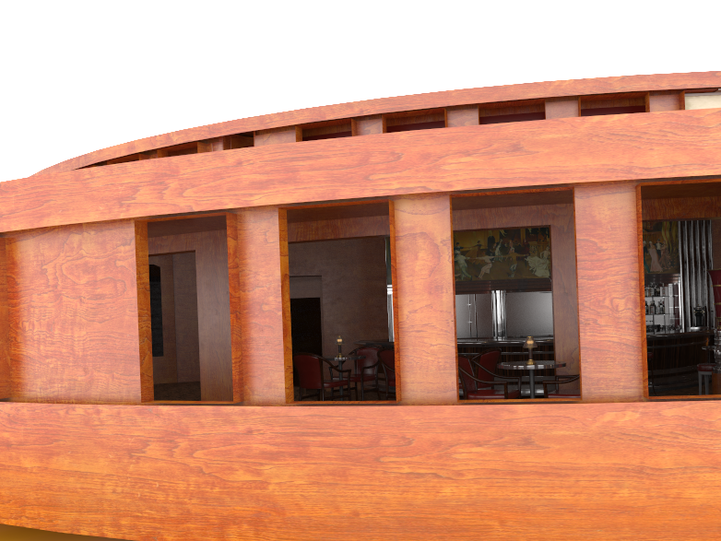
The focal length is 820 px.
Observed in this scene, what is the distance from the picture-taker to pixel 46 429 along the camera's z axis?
6765 mm

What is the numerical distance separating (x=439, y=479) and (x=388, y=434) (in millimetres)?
464

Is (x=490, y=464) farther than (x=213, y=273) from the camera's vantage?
No

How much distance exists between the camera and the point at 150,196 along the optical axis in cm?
634

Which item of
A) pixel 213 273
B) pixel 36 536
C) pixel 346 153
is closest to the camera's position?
pixel 346 153

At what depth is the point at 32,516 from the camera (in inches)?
269

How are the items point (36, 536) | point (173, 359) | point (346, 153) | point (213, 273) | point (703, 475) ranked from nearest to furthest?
1. point (703, 475)
2. point (346, 153)
3. point (36, 536)
4. point (213, 273)
5. point (173, 359)

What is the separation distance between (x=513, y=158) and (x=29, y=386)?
4645 mm

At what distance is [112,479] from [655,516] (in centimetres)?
408

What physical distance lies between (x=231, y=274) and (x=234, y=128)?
360cm

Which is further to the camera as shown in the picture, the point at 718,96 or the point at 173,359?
the point at 173,359

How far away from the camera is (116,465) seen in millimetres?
6422

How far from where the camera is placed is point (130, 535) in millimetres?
6349

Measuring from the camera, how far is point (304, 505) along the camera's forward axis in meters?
5.81

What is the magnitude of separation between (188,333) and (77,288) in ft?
30.6

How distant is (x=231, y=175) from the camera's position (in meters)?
6.09

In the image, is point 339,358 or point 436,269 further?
point 339,358

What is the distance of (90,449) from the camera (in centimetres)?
654

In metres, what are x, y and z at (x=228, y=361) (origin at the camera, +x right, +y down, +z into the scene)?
(-1.50, 1.03, 9.22)

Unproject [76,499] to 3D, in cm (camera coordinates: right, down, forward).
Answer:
(-232, 186, 660)

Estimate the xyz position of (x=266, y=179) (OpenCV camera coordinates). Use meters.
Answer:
(-0.68, -0.66, 5.98)

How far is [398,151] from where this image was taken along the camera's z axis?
18.7ft

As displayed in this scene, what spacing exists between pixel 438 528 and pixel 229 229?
266 cm
